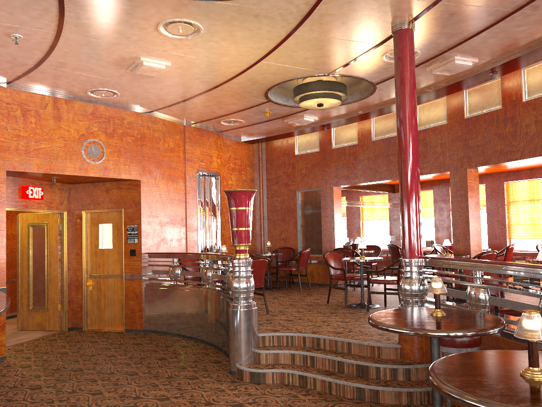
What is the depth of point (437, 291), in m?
3.119
